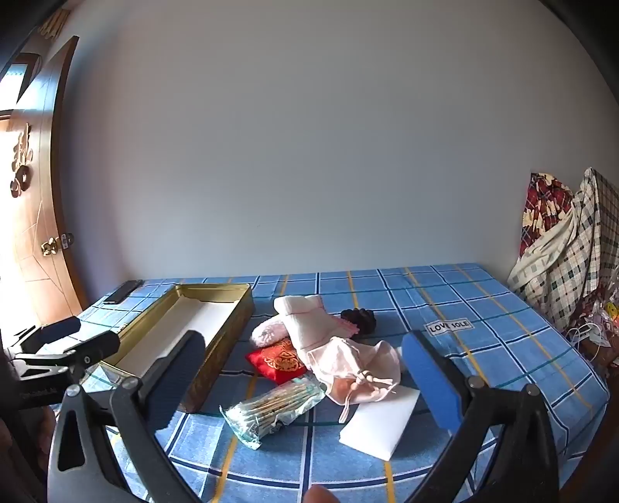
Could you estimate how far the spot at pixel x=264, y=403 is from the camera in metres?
0.242 m.
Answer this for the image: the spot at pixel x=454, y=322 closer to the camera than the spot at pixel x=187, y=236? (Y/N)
Y.
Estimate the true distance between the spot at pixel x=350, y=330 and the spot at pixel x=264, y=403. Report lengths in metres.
0.181 m.
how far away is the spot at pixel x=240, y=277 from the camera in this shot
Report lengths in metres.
0.674 m.
